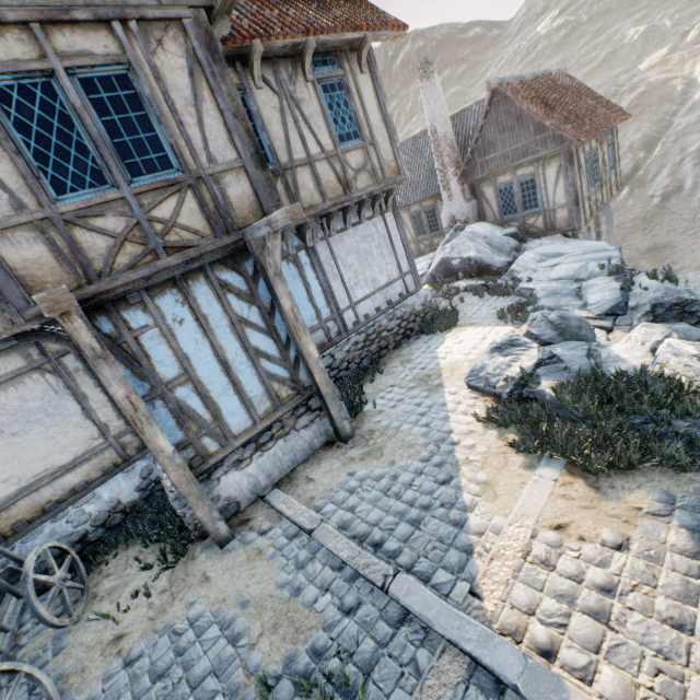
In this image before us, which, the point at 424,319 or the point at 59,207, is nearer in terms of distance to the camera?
the point at 59,207

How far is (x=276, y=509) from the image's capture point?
5617mm

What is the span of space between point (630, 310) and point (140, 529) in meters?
10.4

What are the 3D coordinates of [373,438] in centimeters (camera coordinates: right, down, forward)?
(43, 163, 647)

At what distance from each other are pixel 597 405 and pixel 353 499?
12.1 ft

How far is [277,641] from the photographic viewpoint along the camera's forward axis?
3.82 m

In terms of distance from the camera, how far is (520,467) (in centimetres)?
471

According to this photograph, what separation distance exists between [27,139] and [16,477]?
520cm

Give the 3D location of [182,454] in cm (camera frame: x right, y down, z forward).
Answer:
(-259, 161, 540)

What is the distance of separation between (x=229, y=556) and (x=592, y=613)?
4498mm

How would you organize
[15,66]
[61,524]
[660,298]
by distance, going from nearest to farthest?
1. [15,66]
2. [61,524]
3. [660,298]

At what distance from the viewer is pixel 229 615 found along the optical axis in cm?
431

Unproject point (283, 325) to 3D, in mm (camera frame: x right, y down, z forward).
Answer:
(-1182, -439, 6250)

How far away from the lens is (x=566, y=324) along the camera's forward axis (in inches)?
267

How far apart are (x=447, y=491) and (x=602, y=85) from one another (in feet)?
215

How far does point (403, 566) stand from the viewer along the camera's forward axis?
4.07 m

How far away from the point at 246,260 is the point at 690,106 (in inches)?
1976

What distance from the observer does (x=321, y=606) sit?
157 inches

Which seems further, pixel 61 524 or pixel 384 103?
pixel 384 103

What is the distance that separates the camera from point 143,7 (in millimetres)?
4477

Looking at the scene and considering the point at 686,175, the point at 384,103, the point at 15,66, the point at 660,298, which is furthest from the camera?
the point at 686,175

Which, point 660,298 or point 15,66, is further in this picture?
point 660,298

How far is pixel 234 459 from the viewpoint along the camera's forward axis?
231 inches
